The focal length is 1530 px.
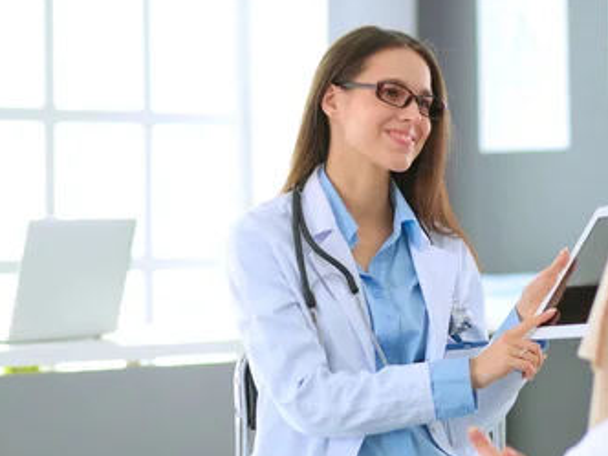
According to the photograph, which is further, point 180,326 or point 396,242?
point 180,326

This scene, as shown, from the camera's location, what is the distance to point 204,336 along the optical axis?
149 inches

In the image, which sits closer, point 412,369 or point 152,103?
point 412,369

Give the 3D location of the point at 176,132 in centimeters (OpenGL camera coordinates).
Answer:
(-46, 34, -555)

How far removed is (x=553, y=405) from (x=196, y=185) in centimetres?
155

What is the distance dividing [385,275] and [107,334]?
1436 mm

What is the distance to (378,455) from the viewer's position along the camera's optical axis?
2302 mm

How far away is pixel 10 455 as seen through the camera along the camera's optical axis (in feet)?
11.3

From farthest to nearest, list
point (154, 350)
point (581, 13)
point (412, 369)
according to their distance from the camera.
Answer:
point (581, 13) → point (154, 350) → point (412, 369)

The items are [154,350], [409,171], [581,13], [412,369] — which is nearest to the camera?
[412,369]

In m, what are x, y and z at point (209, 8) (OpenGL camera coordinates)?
(-0.34, 0.80, -5.59)

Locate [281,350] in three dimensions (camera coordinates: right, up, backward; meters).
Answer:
(-0.03, -0.18, -2.27)

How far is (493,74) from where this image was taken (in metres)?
5.40

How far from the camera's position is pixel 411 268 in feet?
8.13

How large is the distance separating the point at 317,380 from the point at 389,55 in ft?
1.88

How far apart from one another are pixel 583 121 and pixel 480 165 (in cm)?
46

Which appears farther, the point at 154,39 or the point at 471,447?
the point at 154,39

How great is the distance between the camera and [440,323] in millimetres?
2387

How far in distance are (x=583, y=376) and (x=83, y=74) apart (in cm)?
203

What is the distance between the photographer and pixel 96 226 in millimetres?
3555

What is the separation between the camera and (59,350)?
136 inches

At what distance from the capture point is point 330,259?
7.74ft

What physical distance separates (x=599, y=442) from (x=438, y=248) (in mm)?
961
